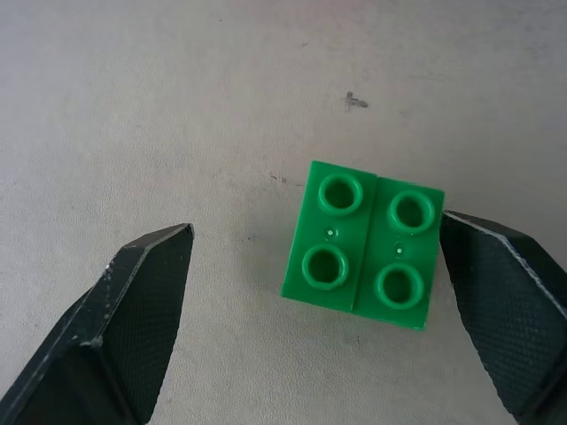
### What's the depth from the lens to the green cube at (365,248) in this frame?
3.4 inches

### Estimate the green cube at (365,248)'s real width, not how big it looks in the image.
1.3 inches

